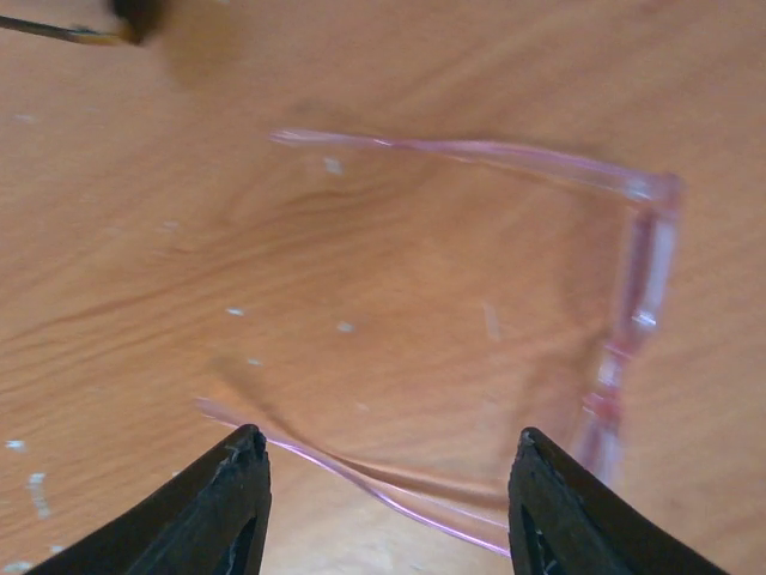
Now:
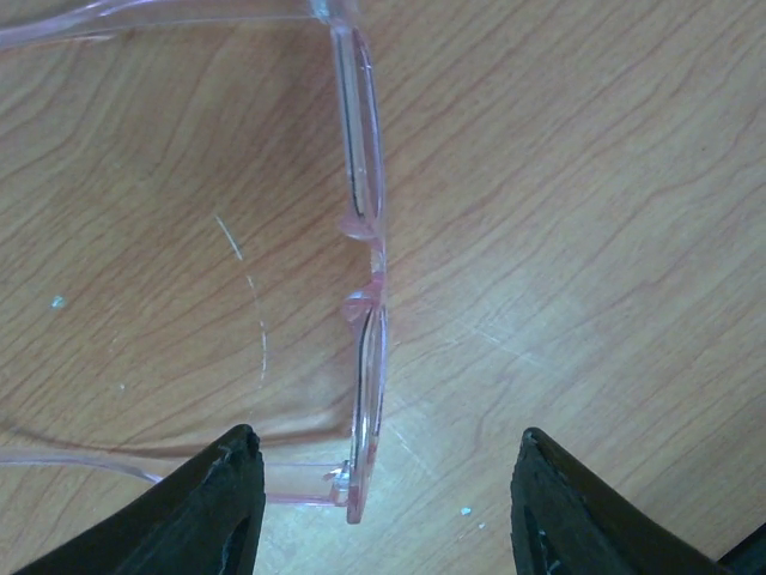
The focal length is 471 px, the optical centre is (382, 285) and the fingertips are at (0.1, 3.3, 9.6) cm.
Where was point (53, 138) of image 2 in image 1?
[393, 214]
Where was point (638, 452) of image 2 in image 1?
out of view
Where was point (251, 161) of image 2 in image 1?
[525, 270]
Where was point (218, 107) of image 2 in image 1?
[516, 226]
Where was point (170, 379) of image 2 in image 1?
[403, 414]
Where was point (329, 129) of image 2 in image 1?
[594, 265]
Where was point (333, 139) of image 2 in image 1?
[593, 272]
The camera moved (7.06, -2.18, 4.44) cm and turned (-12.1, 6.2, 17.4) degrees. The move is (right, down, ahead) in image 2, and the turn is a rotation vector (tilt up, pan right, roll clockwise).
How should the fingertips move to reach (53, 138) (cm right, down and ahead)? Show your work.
In image 1: (393, 214)
Lens distortion: small
Corrected for the turn = (393, 214) rotated by (12.1, -6.2, -17.4) degrees = (303, 116)
Parallax in x = 303 − 53 = 250 px
Pixels from centre = 303 − 382 = -79 px
Depth = (focal length × move right − pixels from centre × move ahead) ÷ parallax = (471 × 7.06 − (-79) × 4.44) ÷ 250 = (3325.26 − (-350.76)) ÷ 250 = 3676.02 ÷ 250 = 14.7 cm
Right of the camera ≈ -10.5 cm
Down from the camera ≈ -4.7 cm
From the fingertips = (right, down, depth) − fingertips = (-10.5, -4.7, 14.7) − (0.1, 3.3, 9.6) = (-10.6, -8.0, 5.1) cm
If I closed now, would that point be between the fingertips? no
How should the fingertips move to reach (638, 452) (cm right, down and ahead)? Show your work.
In image 1: out of view, so can't triangulate
Depth by eye ≈ 18.0 cm
Right of the camera ≈ 9.9 cm
Down from the camera ≈ 6.5 cm
From the fingertips = (right, down, depth) − fingertips = (9.9, 6.5, 18.0) − (0.1, 3.3, 9.6) = (9.8, 3.2, 8.4) cm
If I closed now, would that point be between the fingertips? no
